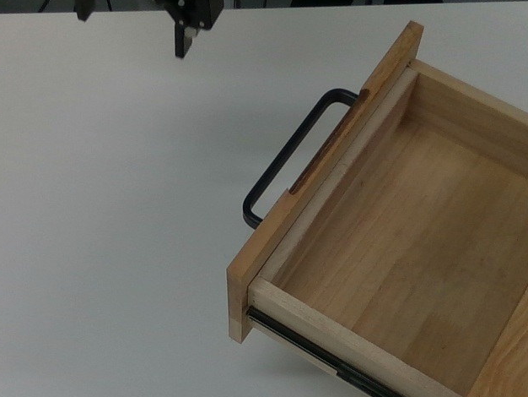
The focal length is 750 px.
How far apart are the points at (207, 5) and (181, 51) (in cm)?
6.5
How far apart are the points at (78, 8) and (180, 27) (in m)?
0.099
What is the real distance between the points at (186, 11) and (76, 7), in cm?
11.1
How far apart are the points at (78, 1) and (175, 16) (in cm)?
9.6
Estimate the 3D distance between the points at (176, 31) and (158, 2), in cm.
3.2
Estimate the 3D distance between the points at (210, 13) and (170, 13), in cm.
3.4
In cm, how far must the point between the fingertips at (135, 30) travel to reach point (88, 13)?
4.4
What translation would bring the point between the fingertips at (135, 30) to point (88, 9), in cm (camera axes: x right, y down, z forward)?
-4.0, -1.8, -0.1
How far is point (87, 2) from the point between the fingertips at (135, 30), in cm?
4.6
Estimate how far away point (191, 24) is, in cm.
61.0
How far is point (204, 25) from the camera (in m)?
0.598
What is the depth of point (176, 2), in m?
0.594
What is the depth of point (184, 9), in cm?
60.0
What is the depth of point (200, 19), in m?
0.595
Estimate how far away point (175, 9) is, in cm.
59.8
